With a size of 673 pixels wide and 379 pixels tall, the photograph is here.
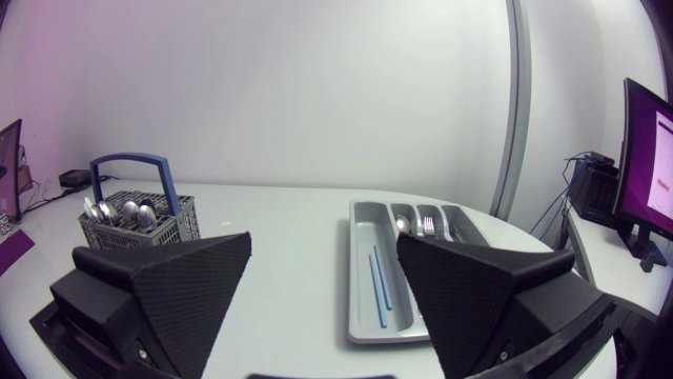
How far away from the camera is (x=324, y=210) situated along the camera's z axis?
2.091 ft

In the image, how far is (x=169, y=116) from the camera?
72.2 centimetres

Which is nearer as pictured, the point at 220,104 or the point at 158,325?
the point at 158,325

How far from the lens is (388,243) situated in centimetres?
45.8

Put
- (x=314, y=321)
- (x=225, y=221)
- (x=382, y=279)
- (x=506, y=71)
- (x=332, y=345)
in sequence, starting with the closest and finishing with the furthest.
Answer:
(x=332, y=345) < (x=314, y=321) < (x=382, y=279) < (x=225, y=221) < (x=506, y=71)

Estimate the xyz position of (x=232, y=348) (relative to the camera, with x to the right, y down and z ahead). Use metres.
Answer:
(-0.118, 0.216, 0.228)

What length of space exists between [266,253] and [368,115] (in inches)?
20.62

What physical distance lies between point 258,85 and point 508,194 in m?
0.849

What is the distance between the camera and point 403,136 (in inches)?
30.15

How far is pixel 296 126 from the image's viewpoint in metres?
0.751

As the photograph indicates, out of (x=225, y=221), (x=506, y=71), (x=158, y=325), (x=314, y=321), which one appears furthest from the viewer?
(x=506, y=71)

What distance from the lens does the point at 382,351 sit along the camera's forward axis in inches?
9.37

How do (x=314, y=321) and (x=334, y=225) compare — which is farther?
(x=334, y=225)

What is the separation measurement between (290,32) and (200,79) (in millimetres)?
343

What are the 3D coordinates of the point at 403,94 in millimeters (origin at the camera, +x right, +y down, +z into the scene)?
(250, -272, 722)

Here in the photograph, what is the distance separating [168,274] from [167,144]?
907 millimetres

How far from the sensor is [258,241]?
0.477 m

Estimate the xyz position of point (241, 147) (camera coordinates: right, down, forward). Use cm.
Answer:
(-28.8, -9.9, 76.7)

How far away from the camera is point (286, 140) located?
2.507ft

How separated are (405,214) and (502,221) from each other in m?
0.335

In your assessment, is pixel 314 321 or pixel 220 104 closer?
pixel 314 321

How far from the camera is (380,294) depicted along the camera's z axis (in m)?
0.339

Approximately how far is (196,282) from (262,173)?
0.753 meters
